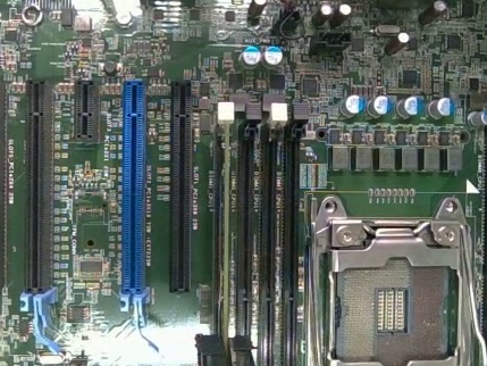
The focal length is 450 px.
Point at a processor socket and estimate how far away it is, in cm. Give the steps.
Location: (392, 321)
Endpoints: (306, 306), (475, 309)
Size in pixels = sqrt((475 - 306)^2 + (309 - 306)^2) = 169 px
Actual size ≈ 8.0 cm
Distance = focal length * actual size / size in pixels = 450 * 8.0 / 169 = 21.3 cm
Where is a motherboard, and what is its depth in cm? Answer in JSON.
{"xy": [142, 177], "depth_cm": 19.8}
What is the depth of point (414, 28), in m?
0.207
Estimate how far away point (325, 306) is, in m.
0.203
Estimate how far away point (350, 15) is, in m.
0.206
